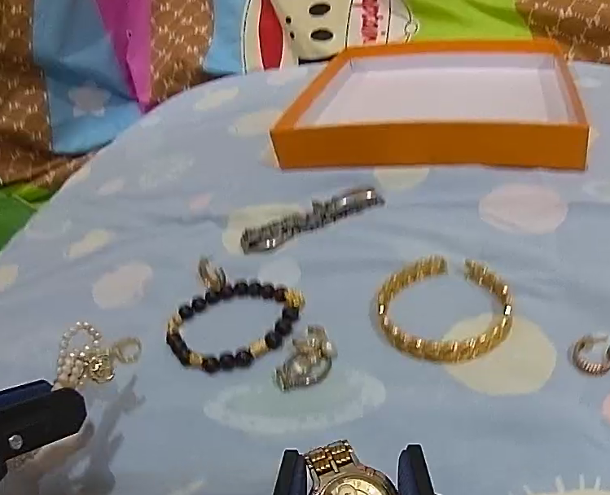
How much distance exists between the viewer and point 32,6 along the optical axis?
1.854 ft

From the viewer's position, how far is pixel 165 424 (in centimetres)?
20.4

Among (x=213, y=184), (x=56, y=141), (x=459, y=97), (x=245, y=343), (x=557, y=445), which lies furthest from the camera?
(x=56, y=141)

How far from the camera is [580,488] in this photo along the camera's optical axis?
0.13 metres

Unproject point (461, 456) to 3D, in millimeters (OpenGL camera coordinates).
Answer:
(54, -71, -158)

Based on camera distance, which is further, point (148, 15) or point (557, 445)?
point (148, 15)

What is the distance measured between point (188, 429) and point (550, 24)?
0.54 m

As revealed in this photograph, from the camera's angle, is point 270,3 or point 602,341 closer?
point 602,341

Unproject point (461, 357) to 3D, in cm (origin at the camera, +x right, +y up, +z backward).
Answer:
(6.2, -4.3, -19.1)

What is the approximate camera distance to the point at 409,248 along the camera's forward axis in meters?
0.25

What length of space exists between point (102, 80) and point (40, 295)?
19.14 inches

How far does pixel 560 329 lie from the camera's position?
0.19m

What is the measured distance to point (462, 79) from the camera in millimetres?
433

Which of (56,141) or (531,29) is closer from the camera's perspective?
(531,29)

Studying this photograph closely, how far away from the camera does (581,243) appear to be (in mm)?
227

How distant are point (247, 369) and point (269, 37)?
503 mm

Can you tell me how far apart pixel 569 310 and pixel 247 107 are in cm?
38.1

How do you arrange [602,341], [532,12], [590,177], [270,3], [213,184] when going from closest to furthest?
[602,341] < [590,177] < [213,184] < [532,12] < [270,3]

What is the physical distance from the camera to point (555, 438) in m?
0.15

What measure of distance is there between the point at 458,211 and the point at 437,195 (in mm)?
20

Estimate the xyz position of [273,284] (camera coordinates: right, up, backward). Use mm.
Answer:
(-16, -19, -260)

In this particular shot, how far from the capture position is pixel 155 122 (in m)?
0.54

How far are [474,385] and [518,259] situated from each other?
78 mm
